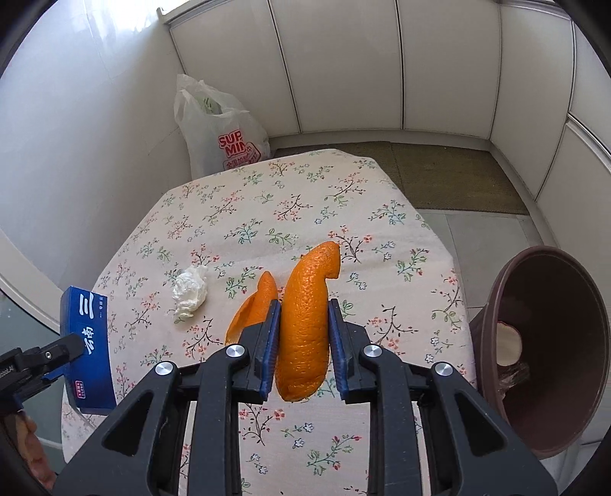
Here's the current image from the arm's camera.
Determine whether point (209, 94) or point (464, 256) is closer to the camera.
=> point (464, 256)
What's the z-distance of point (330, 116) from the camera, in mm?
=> 791
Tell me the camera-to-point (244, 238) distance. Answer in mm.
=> 319
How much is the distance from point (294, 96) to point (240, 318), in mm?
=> 814
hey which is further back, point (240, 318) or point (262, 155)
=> point (262, 155)
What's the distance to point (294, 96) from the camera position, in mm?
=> 737
